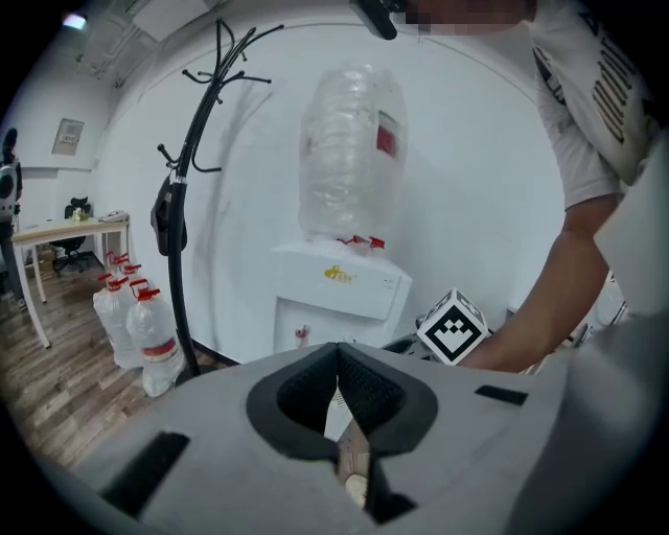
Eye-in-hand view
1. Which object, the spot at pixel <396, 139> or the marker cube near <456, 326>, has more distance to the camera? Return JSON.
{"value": "spot at pixel <396, 139>"}
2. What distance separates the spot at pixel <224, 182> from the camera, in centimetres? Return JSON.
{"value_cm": 57.6}
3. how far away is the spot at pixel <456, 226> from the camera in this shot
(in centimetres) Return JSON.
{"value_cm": 53.7}
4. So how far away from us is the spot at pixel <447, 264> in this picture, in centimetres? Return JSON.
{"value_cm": 56.6}
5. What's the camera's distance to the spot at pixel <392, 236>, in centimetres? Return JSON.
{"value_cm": 56.8}
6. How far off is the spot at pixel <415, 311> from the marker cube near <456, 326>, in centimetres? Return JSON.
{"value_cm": 51.0}
